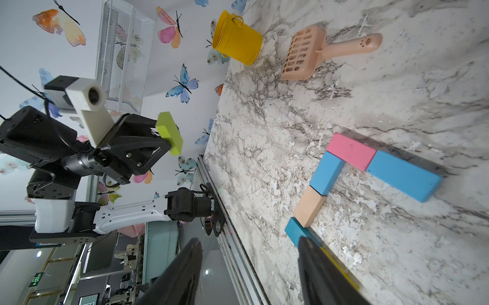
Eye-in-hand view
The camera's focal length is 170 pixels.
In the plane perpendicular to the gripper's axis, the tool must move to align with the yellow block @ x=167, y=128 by 11 centimeters left and 1 centimeter up.
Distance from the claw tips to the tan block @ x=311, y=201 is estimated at 20 centimeters.
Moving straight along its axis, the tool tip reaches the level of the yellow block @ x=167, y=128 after 15 centimeters.
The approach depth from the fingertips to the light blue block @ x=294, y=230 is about 14 centimeters.
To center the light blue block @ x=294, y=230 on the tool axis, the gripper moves 8 centimeters right and 15 centimeters down.
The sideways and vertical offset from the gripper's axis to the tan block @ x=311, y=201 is 10 centimeters right and 10 centimeters down.
